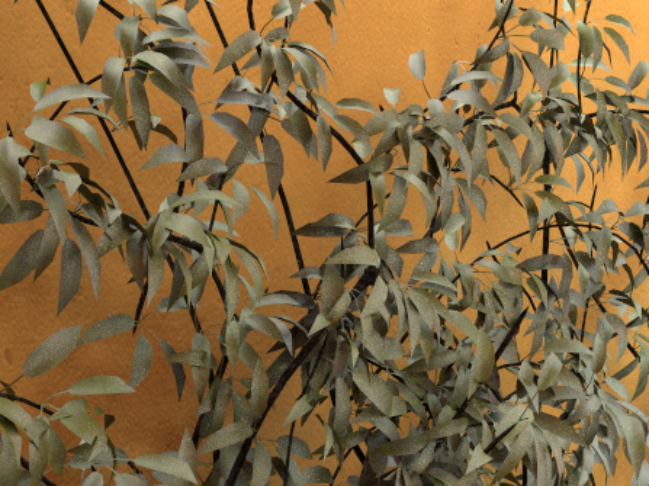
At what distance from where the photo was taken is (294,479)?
4.94 feet

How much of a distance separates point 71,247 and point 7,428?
202 mm

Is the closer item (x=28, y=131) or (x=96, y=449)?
(x=28, y=131)

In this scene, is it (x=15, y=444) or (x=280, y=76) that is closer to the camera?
(x=15, y=444)

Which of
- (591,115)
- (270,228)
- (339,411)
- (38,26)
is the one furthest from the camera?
(591,115)

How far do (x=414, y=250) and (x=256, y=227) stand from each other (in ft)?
0.80

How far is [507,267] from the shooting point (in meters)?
1.72

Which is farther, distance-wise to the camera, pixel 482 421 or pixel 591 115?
pixel 591 115

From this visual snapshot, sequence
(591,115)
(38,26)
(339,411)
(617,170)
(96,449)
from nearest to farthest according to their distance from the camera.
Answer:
(96,449)
(339,411)
(38,26)
(591,115)
(617,170)

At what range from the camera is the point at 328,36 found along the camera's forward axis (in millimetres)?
1939

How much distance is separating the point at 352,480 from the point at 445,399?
162 millimetres

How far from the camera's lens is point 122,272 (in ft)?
5.53

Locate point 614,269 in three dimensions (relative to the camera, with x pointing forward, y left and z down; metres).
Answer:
(2.13, -0.48, 0.04)

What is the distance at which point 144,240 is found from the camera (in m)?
1.34

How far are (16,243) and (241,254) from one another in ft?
1.02

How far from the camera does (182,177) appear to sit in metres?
1.44

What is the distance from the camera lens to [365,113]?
1.98 m

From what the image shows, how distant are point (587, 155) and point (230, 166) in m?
0.98

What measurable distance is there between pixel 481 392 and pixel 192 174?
0.52 meters

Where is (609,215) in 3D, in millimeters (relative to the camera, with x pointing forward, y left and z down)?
(2350, -512, -48)

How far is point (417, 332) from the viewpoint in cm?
156

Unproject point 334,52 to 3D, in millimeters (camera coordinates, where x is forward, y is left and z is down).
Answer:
(1946, -14, -281)

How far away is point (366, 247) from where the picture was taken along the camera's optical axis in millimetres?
1557
